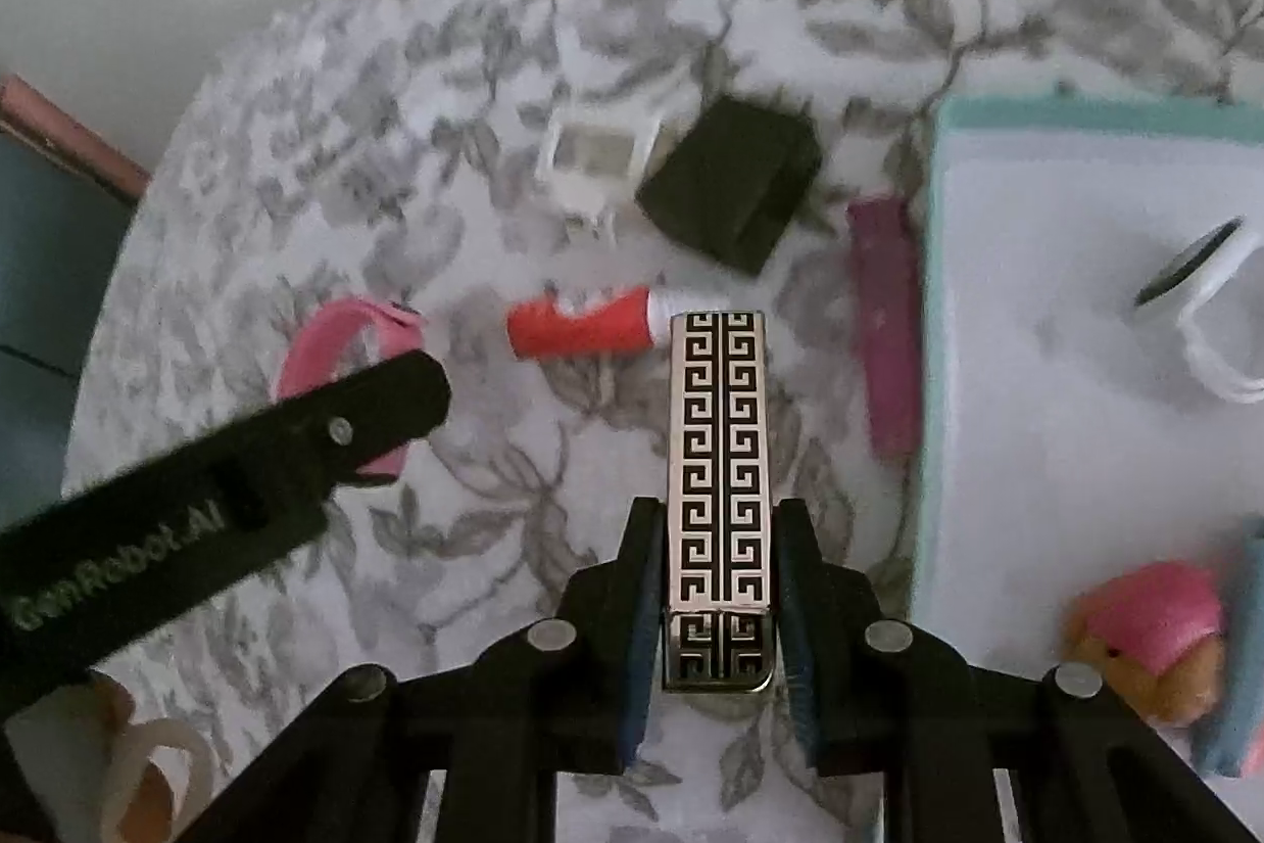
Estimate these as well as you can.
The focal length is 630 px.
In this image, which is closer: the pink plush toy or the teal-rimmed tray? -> The pink plush toy, by the look of it.
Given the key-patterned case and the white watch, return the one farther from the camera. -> The white watch sits farther back.
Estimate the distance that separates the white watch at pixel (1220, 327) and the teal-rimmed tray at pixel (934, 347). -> Looks like 9.9 cm.
